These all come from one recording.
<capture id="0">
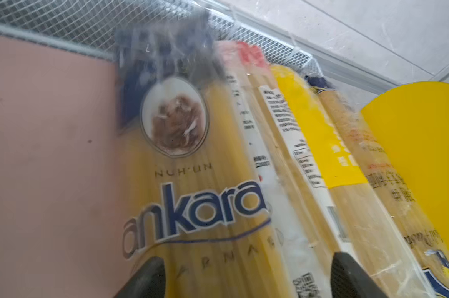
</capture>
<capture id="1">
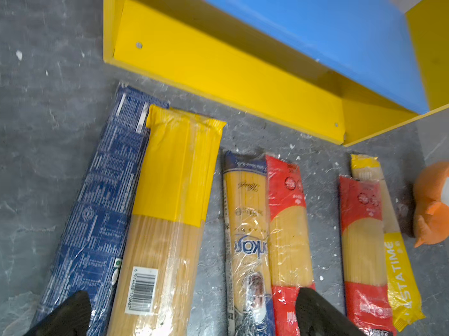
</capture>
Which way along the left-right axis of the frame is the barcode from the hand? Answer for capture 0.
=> right
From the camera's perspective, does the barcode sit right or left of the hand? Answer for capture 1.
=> left
